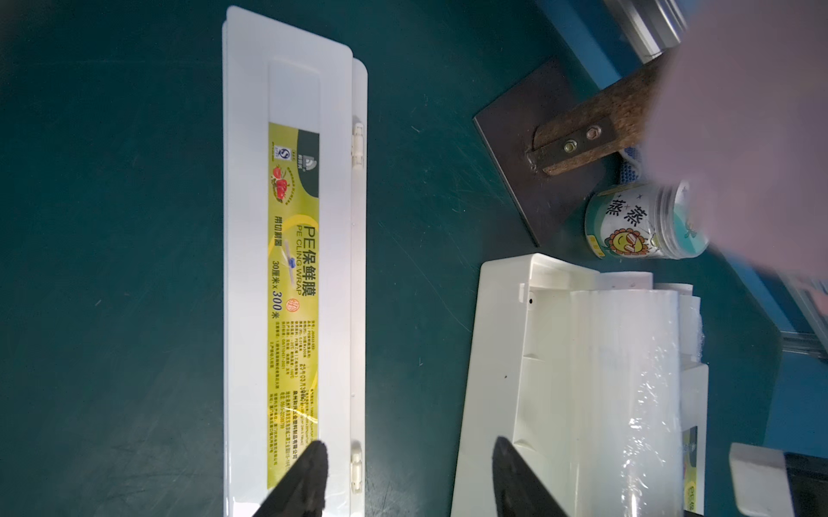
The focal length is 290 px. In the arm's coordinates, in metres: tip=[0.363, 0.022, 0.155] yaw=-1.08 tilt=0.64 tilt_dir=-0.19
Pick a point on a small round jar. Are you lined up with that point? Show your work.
Small round jar: at (645, 225)
Spot straight below the gripper: (338, 362)
Error right in the image ≈ 0.291 m
Error up in the image ≈ 0.103 m
Image right, in the arm's axes = (cos(yaw), sin(yaw)) = (cos(-1.08), sin(-1.08)) = (0.471, -0.882)
Image up, in the arm's axes = (-sin(yaw), cos(yaw)) = (0.882, 0.471)
Move = error right × image right + error up × image up = 0.291 × (0.471, -0.882) + 0.103 × (0.882, 0.471) = (0.228, -0.208) m
New position = tip + move = (0.363, 0.022) + (0.228, -0.208) = (0.591, -0.186) m
Distance to move = √(0.228² + (-0.208)²) = 0.309 m
Lined up (within 0.02 m)? 0.309 ≥ 0.02, so no
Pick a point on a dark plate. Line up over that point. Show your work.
Dark plate: at (516, 147)
Spot straight below the gripper: (338, 362)
Error right in the image ≈ 0.180 m
Error up in the image ≈ 0.177 m
Image right, in the arm's axes = (cos(yaw), sin(yaw)) = (cos(-1.08), sin(-1.08)) = (0.471, -0.882)
Image up, in the arm's axes = (-sin(yaw), cos(yaw)) = (0.882, 0.471)
Move = error right × image right + error up × image up = 0.180 × (0.471, -0.882) + 0.177 × (0.882, 0.471) = (0.241, -0.075) m
New position = tip + move = (0.363, 0.022) + (0.241, -0.075) = (0.604, -0.053) m
Distance to move = √(0.241² + (-0.075)²) = 0.252 m
Lined up already (within 0.02 m)? 0.252 ≥ 0.02, so no
